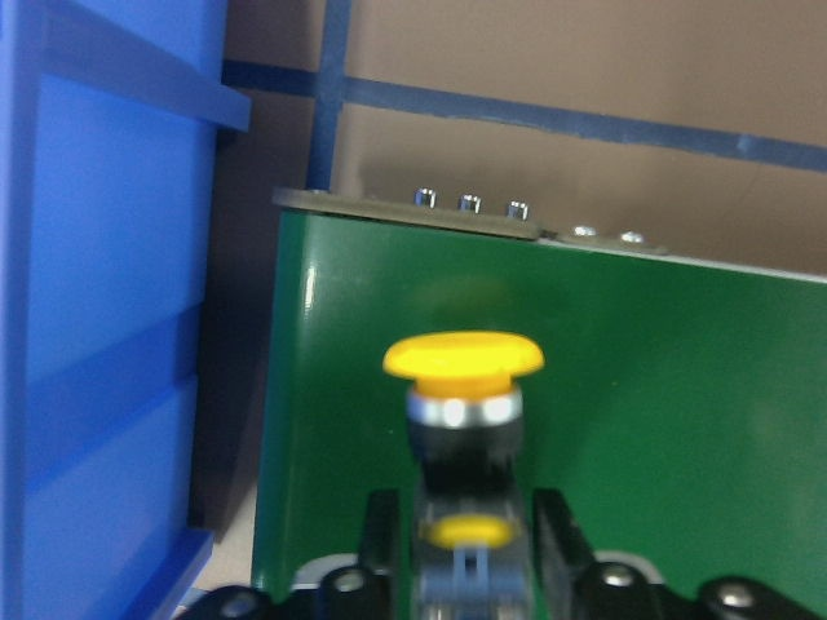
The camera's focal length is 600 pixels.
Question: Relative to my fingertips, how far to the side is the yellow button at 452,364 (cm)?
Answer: left 0.3 cm

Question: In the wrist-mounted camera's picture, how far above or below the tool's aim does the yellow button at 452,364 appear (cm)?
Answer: up 4.4 cm

